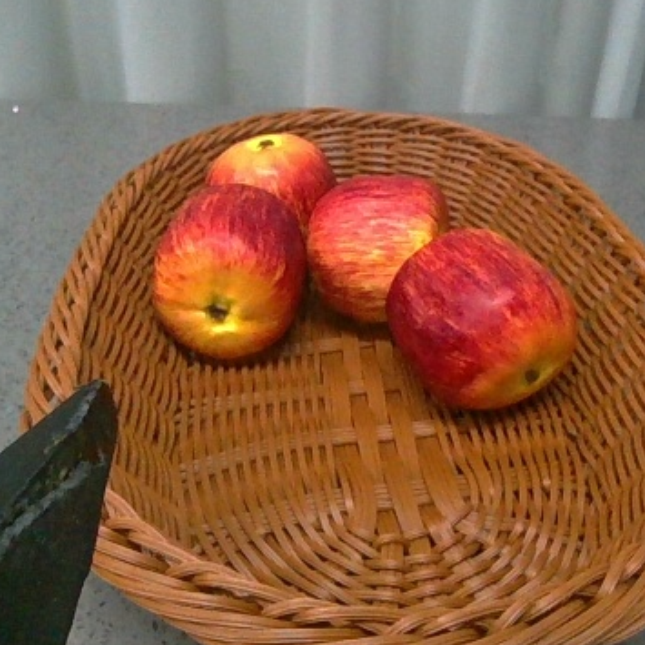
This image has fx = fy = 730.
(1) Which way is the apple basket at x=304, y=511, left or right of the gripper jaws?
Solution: left
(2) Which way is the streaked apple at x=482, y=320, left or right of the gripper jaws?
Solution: right
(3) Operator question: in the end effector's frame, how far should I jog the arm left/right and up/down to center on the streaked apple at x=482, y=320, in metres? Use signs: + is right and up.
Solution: [0.04, -0.09]
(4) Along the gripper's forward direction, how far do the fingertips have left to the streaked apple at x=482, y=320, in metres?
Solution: 0.14
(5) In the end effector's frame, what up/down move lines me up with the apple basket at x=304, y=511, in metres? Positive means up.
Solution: -0.14
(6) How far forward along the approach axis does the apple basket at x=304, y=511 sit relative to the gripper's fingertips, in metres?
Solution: 0.09
